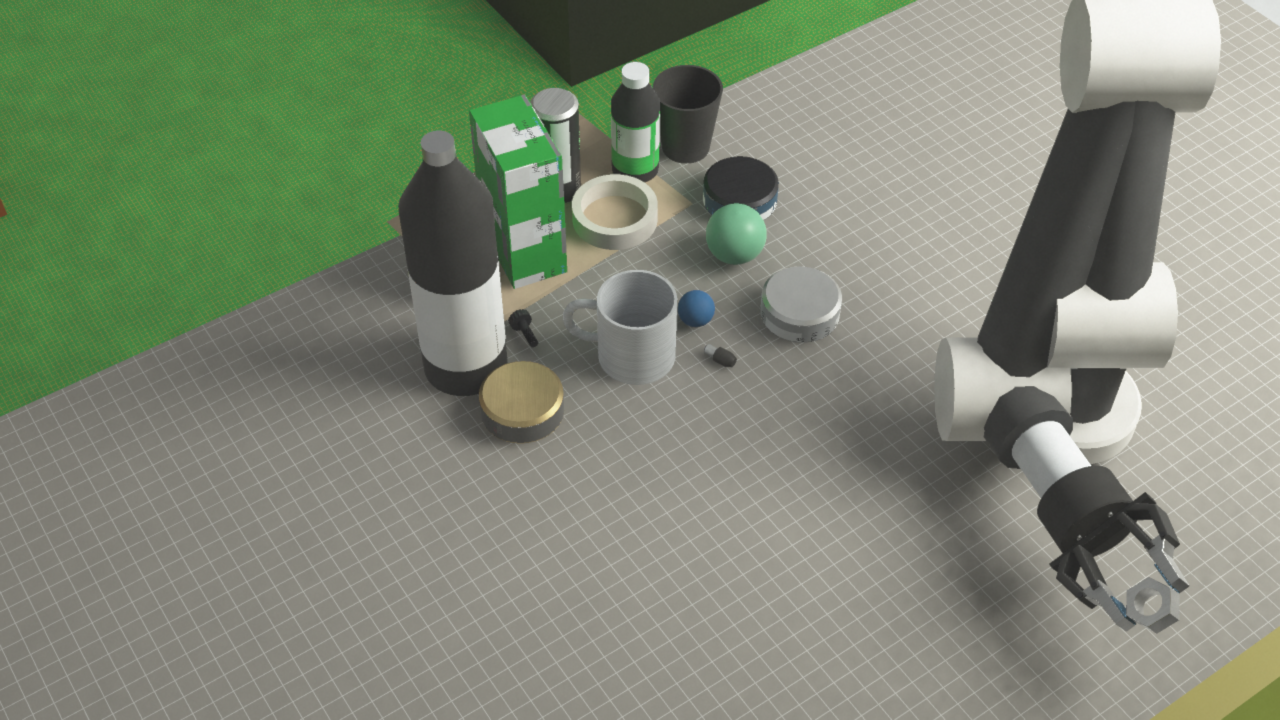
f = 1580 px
how far the surface at x=164, y=121 from the plug at x=721, y=355
[centimeters]
Answer: 175 cm
depth of the surface at x=1228, y=206
[centimeters]
Answer: 181 cm
How long would a straight line from the can at x=521, y=402 to the bolt at x=522, y=324 be? [centimeters]
Answer: 12 cm
I'd like to know the distance between the surface at x=788, y=682 and the surface at x=1228, y=206. [centimeters]
Answer: 81 cm
Please tell me the depth of the bolt at x=522, y=324 as seen from the camera. [centimeters]
Answer: 167 cm
Could you estimate how far the can at x=521, y=402 is from the camera? [centimeters]
Answer: 158 cm
